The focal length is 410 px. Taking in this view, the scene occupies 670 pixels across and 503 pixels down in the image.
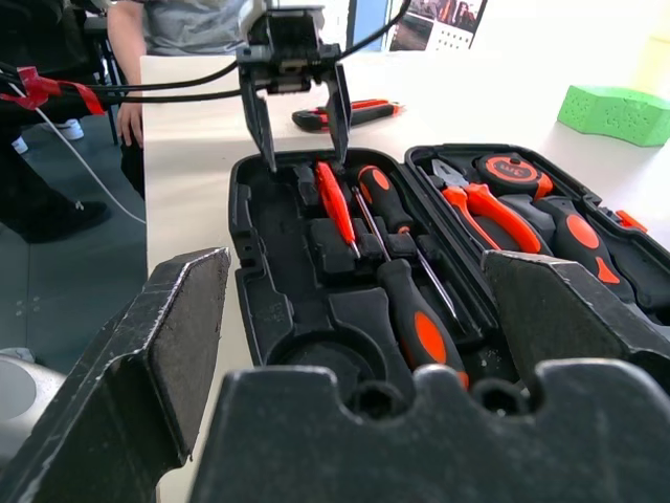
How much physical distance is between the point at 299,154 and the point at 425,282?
157 mm

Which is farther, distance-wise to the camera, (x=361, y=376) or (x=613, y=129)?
(x=613, y=129)

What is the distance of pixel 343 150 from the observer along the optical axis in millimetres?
340

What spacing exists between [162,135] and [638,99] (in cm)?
58.2

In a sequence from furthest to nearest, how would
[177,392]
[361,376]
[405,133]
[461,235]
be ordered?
[405,133], [461,235], [361,376], [177,392]

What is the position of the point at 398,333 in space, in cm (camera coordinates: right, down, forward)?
(3.7, 4.6, 22.5)

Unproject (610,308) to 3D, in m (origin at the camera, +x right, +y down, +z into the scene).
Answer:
(0.043, 0.009, 0.062)

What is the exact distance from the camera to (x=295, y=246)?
0.295 m

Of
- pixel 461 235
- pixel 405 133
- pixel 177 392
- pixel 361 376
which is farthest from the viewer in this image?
pixel 405 133

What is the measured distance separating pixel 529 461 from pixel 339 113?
1.050 ft

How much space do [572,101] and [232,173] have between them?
1.521ft

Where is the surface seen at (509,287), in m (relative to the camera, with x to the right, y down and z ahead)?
(0.039, 0.008, 0.088)

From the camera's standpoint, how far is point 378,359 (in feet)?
0.690

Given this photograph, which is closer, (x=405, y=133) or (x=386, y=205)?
(x=386, y=205)

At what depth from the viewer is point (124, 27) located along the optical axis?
3.489 feet

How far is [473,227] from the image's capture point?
29.2 cm

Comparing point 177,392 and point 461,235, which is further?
point 461,235

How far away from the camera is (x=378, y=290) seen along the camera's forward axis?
0.243 m

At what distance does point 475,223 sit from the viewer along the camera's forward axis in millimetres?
297

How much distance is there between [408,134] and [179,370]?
0.425m

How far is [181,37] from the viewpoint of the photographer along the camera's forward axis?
3.723ft

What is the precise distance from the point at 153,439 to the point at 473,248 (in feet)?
0.804

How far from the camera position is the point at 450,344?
217 mm
